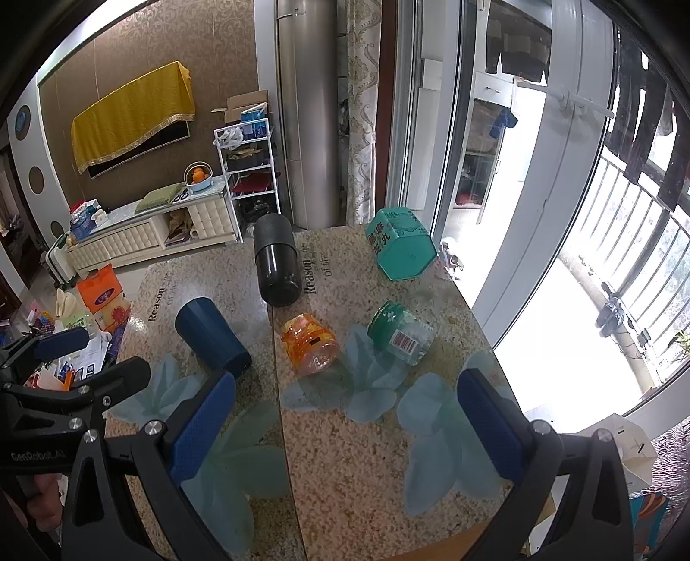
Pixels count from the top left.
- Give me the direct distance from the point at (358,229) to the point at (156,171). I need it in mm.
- 1951 mm
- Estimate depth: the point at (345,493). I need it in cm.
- 24.5 cm
